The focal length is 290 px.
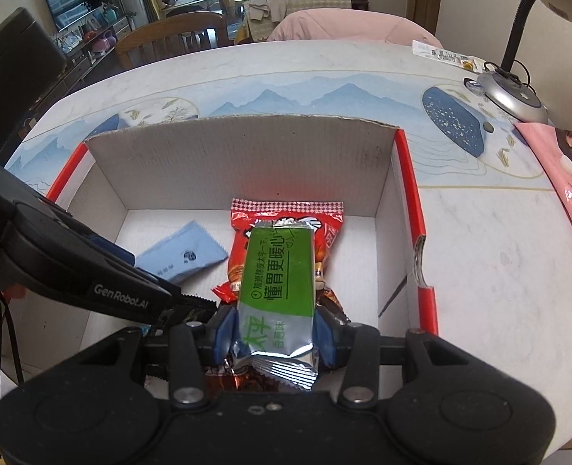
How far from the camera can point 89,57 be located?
2.29 m

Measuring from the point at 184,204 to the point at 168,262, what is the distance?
74mm

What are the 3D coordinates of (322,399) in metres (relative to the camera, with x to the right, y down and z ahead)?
(0.008, 0.036, 0.055)

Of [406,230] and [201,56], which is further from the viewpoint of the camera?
[201,56]

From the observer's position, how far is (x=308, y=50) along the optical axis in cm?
51.2

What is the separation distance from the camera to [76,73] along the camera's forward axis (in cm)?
212.6

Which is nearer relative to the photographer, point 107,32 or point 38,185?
point 38,185

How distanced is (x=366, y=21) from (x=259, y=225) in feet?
2.37

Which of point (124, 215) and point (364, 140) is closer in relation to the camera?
point (364, 140)

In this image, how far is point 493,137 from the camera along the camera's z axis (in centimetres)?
34.6

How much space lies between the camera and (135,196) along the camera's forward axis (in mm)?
278

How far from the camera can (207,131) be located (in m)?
0.21

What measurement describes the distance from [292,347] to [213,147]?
16.9 cm

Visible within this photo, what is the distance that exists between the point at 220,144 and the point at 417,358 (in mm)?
205

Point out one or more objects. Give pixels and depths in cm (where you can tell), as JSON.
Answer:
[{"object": "open cardboard box", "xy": [242, 156], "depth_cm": 22.9}, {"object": "printed table", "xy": [493, 253], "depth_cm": 24.3}, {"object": "light blue packet", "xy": [182, 258], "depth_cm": 24.0}, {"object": "green bar", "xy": [281, 268], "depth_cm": 16.1}, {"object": "red packet", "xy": [289, 214]}]

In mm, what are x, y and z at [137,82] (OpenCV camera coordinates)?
(-320, -334, 509)

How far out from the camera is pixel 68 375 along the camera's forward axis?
49mm

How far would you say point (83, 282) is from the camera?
0.267 feet
